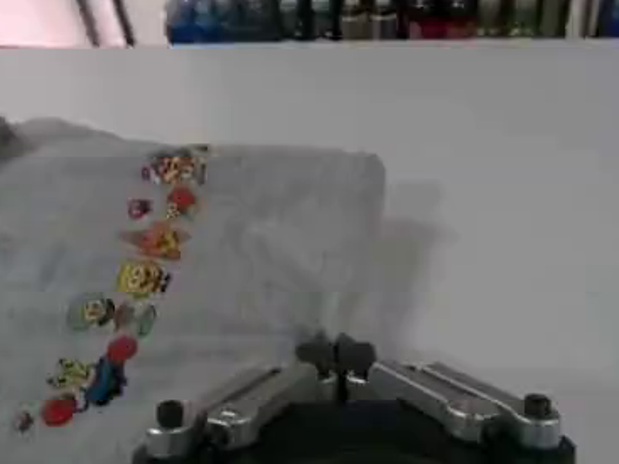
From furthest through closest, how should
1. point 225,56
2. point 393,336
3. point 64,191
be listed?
1. point 225,56
2. point 64,191
3. point 393,336

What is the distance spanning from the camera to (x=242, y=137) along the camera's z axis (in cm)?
37.4

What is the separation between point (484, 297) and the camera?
0.244 metres

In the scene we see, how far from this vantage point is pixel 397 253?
10.71 inches

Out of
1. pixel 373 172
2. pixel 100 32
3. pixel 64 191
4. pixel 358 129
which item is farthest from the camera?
pixel 100 32

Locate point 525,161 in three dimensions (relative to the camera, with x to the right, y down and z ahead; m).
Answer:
(0.124, -0.041, 0.317)

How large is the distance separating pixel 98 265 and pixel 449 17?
42.10 inches

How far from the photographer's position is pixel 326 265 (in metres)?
0.257

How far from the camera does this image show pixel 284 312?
0.243 metres

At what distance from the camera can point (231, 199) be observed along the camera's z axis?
29.6cm

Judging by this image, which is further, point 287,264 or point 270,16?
point 270,16

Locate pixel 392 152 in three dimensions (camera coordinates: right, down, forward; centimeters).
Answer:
(5.0, -4.8, 33.9)

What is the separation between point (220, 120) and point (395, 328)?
0.221 m

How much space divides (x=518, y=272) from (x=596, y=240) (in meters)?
0.044

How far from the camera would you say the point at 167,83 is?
17.78 inches

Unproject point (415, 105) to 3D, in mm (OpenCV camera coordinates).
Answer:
(73, -86, 379)

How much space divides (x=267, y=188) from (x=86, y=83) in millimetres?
264

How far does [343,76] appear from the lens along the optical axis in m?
0.425

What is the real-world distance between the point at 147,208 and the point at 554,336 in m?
0.211

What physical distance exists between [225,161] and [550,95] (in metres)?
0.223

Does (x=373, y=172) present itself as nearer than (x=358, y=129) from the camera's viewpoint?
Yes

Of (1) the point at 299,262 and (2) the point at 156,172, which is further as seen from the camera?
(2) the point at 156,172

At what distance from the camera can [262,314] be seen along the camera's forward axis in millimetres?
243
